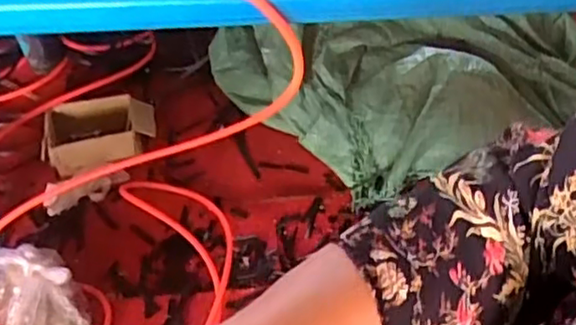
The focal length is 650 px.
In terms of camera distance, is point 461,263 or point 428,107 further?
point 428,107

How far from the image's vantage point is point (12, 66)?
127.3 centimetres

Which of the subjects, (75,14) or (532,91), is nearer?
(75,14)

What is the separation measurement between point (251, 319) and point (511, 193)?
4.81 inches

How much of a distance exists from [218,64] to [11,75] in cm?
40.3

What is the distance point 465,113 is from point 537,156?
2.426 ft

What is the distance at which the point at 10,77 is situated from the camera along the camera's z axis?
50.74 inches

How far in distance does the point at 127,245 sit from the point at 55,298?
0.169 m

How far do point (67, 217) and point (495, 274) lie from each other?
2.975 feet

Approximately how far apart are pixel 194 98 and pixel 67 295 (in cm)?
43.8

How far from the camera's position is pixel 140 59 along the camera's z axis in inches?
50.40

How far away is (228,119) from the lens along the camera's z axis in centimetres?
119.7

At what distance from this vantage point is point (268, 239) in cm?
102.7

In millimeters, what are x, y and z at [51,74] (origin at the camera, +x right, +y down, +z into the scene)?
(-455, -172, 1293)

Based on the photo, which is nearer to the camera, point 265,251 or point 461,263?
point 461,263

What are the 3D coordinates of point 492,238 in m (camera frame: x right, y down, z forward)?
(0.086, 0.032, 0.268)

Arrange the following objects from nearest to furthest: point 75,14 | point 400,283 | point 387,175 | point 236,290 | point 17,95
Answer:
point 400,283, point 75,14, point 236,290, point 387,175, point 17,95

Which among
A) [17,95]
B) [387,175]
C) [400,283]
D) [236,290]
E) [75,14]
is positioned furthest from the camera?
[17,95]

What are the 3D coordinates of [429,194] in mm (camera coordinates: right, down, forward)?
(64, 14, 285)

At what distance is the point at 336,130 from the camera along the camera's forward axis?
1066mm

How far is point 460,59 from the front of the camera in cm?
99.0

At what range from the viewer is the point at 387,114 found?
3.490ft

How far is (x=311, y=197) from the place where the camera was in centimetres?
106.3
